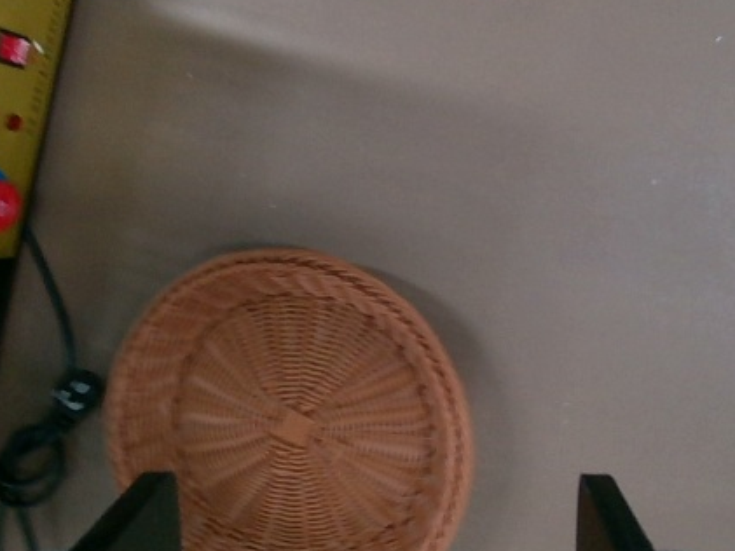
**Depth reading at pixel (379, 264) (millimetres)? A rough figure will do. Return JSON.**
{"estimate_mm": 544}

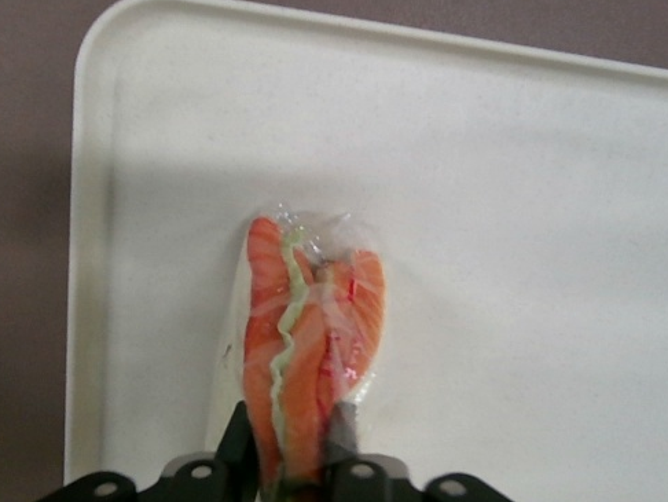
**Depth reading at pixel (665, 380) (millimetres)? A rough figure will do. Return JSON.**
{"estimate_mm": 238}

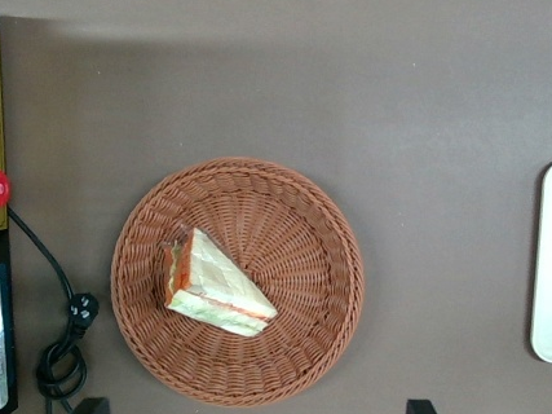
**Depth reading at pixel (402, 13) (millimetres)? A rough figure will do. Return JSON.**
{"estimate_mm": 619}

